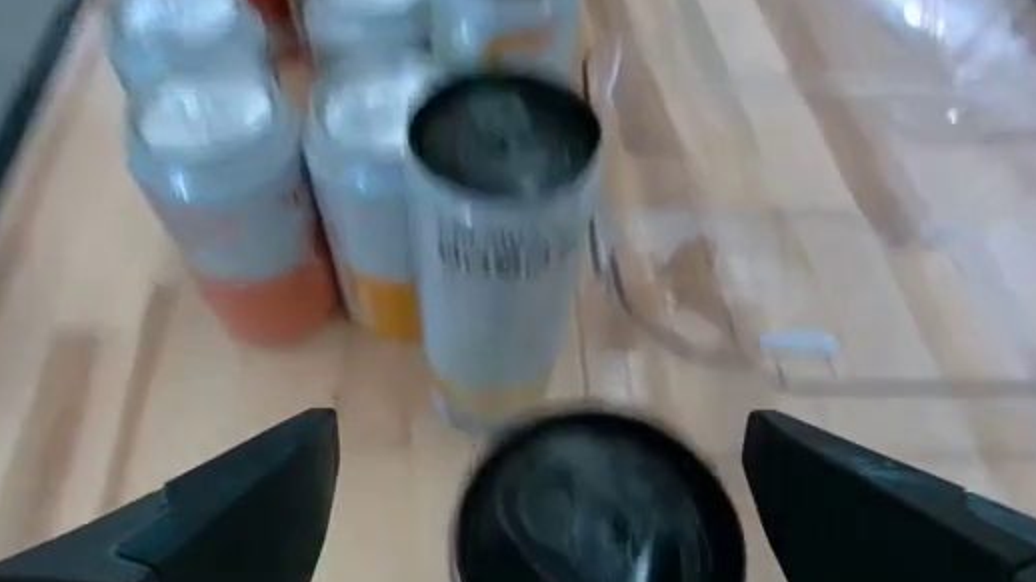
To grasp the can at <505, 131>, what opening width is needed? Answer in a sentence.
The can at <505, 131> is approximately 5.0 cm in width.
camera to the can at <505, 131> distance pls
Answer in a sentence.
The can at <505, 131> is at a depth of 17.6 cm.
